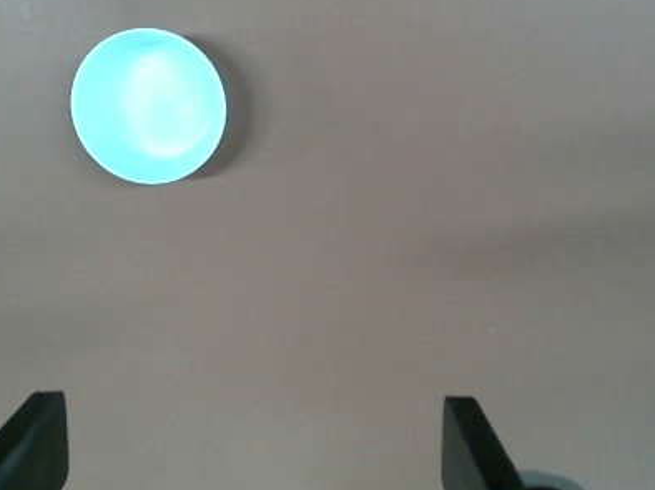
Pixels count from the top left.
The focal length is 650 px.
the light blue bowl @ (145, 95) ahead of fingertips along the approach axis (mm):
378
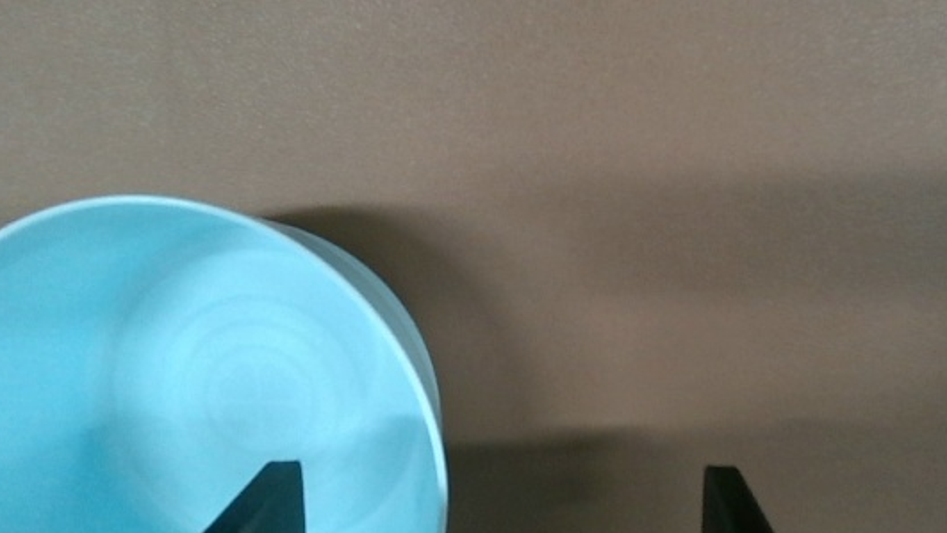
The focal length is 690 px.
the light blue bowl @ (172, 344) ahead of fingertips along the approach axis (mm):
19
